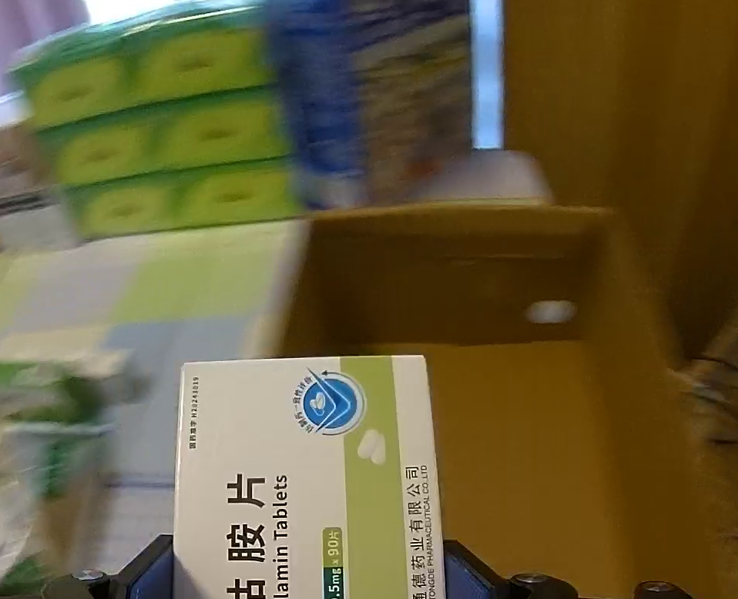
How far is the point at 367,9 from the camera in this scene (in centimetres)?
46.5

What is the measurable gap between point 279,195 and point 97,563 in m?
0.40

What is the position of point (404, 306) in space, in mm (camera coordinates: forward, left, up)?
(443, -27, -5)

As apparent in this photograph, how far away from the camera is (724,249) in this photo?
0.80m

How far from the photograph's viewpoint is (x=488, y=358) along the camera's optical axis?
1.485 ft

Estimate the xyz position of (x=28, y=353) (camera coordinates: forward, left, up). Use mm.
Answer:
(508, 342, -42)

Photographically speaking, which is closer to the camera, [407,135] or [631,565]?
[631,565]

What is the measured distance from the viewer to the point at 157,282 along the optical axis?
1.855 feet

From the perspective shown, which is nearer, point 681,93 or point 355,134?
point 355,134

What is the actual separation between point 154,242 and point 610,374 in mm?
489

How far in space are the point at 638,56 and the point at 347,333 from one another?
50.5cm

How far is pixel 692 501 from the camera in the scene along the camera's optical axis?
0.24 meters

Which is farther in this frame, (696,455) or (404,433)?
(696,455)

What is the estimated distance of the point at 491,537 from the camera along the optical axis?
0.34 metres

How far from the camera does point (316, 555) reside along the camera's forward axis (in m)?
0.11

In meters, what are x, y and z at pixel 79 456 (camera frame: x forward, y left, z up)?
(0.384, 0.218, -0.113)

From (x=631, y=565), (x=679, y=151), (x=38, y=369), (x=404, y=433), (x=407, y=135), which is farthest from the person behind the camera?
(x=679, y=151)

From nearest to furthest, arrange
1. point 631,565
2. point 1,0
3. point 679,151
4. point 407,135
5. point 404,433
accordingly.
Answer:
point 404,433, point 631,565, point 407,135, point 679,151, point 1,0

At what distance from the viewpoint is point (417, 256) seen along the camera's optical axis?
409mm

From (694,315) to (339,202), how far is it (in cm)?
67.3

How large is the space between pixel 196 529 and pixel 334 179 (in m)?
0.50

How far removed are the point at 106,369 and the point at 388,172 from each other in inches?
13.18

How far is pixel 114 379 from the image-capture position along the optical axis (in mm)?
432
